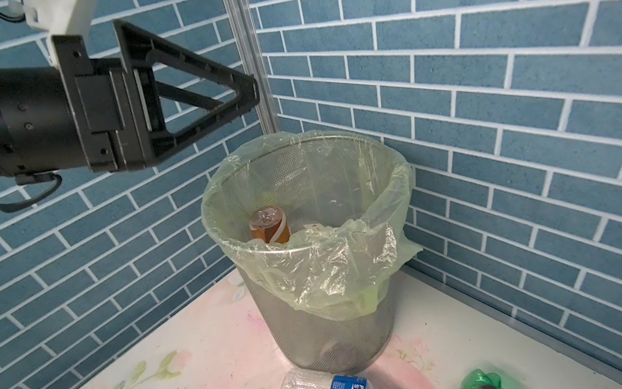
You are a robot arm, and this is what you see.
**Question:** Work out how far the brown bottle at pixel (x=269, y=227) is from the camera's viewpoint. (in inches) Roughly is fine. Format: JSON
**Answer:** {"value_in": 19}

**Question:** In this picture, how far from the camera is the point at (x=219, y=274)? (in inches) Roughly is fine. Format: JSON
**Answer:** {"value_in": 31}

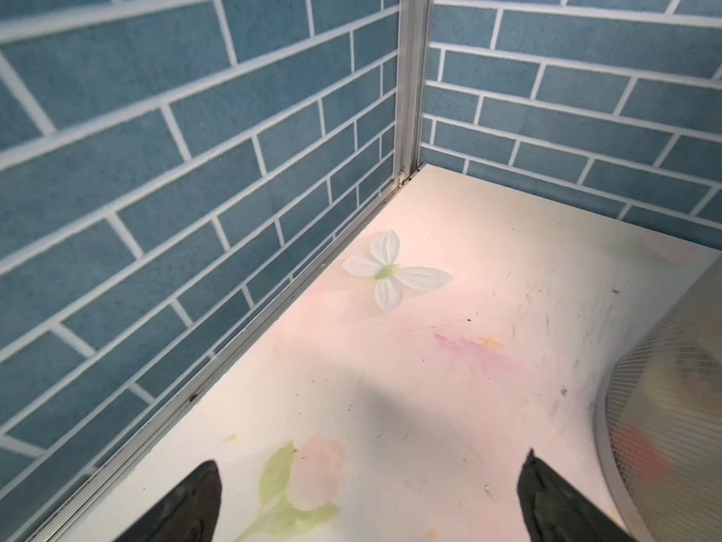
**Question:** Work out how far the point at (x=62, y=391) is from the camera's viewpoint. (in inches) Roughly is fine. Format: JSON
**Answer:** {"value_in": 8}

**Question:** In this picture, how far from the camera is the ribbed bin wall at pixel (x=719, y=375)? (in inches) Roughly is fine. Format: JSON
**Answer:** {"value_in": 6}

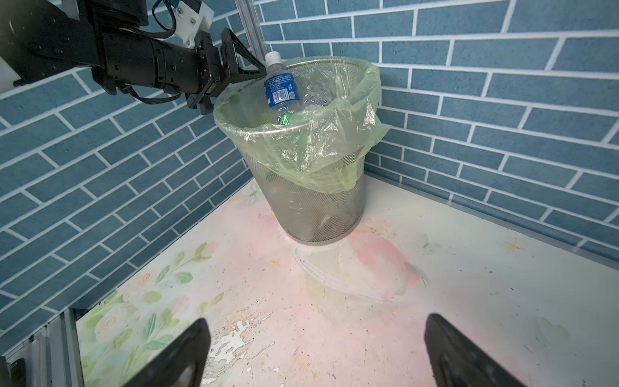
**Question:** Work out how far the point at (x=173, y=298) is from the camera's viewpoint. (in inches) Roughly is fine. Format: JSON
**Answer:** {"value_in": 19}

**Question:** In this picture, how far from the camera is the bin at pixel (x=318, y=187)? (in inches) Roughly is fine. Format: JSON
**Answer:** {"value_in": 14}

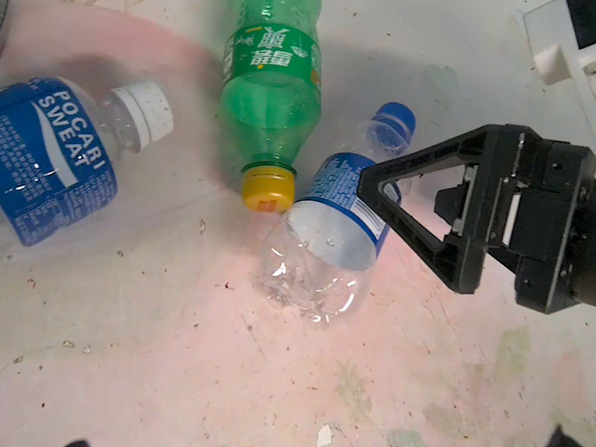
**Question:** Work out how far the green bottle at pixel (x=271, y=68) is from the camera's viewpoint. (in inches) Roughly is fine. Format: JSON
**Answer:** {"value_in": 10}

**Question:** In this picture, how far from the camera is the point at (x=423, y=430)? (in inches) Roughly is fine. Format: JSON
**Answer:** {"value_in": 12}

